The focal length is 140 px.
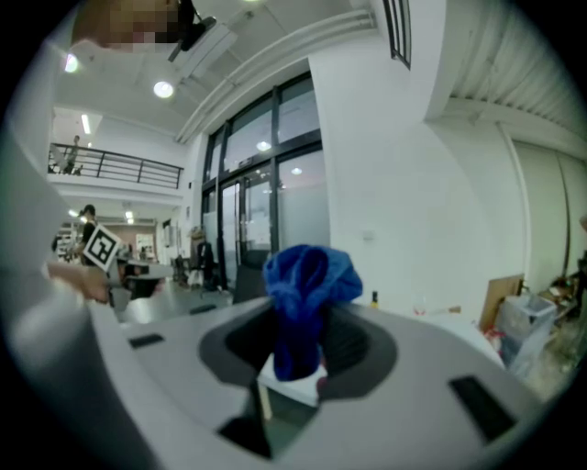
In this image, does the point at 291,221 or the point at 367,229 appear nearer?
the point at 367,229

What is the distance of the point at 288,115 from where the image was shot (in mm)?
2172

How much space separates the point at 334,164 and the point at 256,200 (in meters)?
1.557

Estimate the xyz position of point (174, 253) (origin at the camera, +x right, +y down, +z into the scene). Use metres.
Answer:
(-3.548, 0.684, 3.197)

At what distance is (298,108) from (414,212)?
254.0cm

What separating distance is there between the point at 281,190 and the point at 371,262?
1.664m

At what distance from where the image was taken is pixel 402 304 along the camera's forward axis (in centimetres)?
103.5

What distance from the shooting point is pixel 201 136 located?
3.339m

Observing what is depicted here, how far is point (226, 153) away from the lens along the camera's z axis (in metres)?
3.154

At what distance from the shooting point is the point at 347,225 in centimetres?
134.3

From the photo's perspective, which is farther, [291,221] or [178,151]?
[178,151]

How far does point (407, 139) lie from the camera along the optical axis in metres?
1.010

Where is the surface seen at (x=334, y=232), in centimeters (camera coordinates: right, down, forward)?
(38.2, 2.6, 140.6)

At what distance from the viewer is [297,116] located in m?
2.065

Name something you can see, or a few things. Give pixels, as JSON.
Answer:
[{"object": "cloth", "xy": [310, 274]}]

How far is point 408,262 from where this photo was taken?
3.408 ft

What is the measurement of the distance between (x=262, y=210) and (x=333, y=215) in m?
1.360

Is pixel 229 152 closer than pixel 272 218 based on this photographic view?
No
